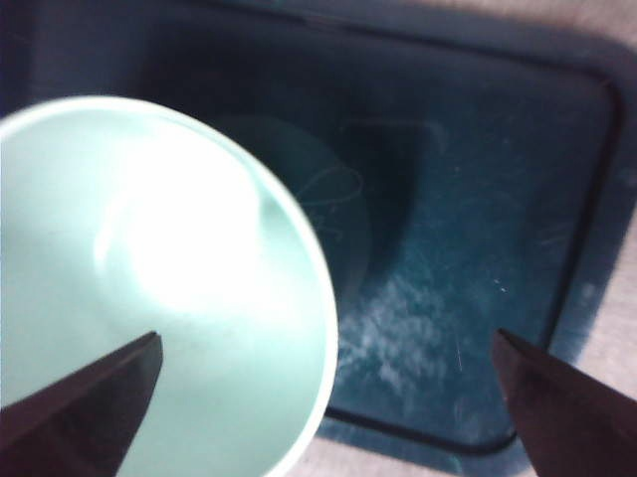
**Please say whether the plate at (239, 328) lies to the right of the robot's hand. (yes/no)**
no

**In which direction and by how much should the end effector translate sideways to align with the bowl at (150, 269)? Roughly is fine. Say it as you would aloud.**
left: seven centimetres

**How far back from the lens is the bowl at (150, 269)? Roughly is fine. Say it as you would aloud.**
eighteen centimetres

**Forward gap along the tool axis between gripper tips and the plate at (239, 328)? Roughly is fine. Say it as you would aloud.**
five centimetres

